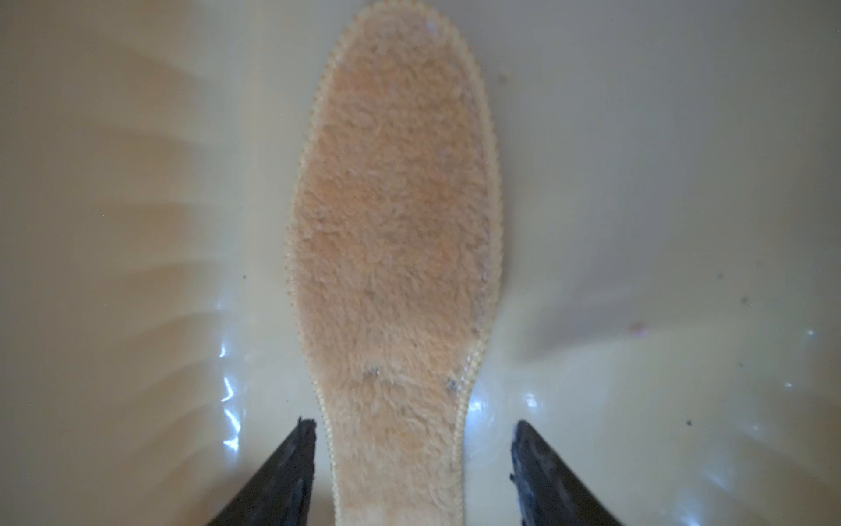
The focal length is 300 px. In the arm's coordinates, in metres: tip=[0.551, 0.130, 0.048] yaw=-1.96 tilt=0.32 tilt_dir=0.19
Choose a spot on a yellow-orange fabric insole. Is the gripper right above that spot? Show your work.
Yellow-orange fabric insole: at (395, 232)
Where the gripper would land: (423, 385)
Gap right in the picture ~ -0.010 m
Gap up in the picture ~ 0.059 m
Picture right, in the arm's axes = (cos(yaw), sin(yaw)) = (cos(-1.96), sin(-1.96)) = (-0.379, -0.925)
Picture up, in the arm's axes = (-sin(yaw), cos(yaw)) = (0.925, -0.379)
Move = gap right * picture right + gap up * picture up = -0.010 * (-0.379, -0.925) + 0.059 * (0.925, -0.379) = (0.058, -0.013) m
Target = tip + move = (0.551, 0.130) + (0.058, -0.013) = (0.609, 0.117) m
Length of the move = sqrt(0.058**2 + (-0.013)**2) = 0.059 m
Lined up (within 0.02 m)? 0.059 >= 0.02, so no
